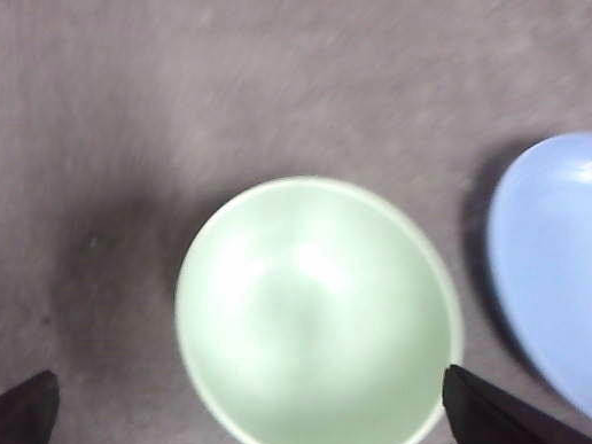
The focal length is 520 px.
Prompt: Which of the pale green bowl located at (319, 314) and the blue plate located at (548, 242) is closer to the fingertips?
Response: the pale green bowl

